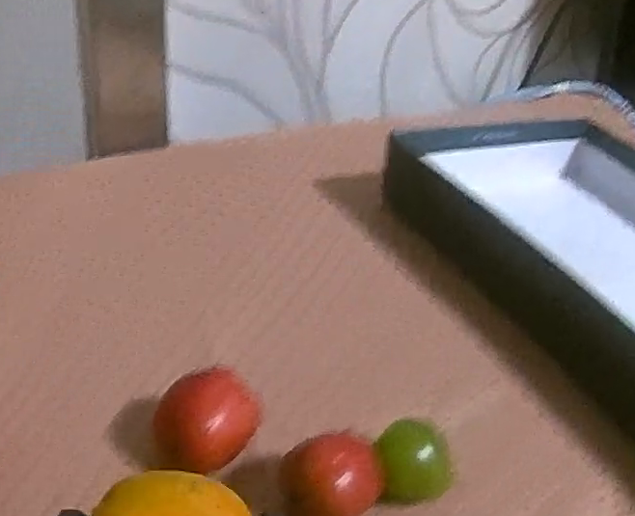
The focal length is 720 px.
Q: For the log: distance between the surface at (547,259) and the surface at (424,290) (centimetres)?
A: That's roughly 6.6 centimeters.
Q: How far from the camera would you say the surface at (243,479) is (centimetres)?
A: It's roughly 22.9 centimeters from the lens.
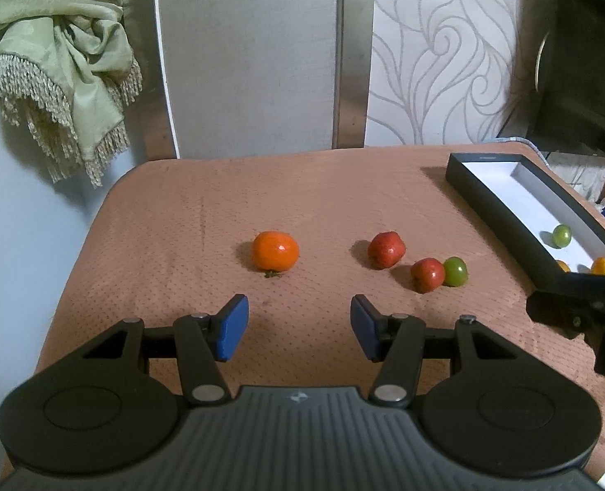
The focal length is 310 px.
Q: For the log: distance between the surface at (389,241) and the surface at (233,366) (centimetres)?
A: That's roughly 17.0 centimeters.
Q: How far from the camera would you say the surface at (89,150) is (centimetres)?
A: It's roughly 33.1 centimeters from the lens.
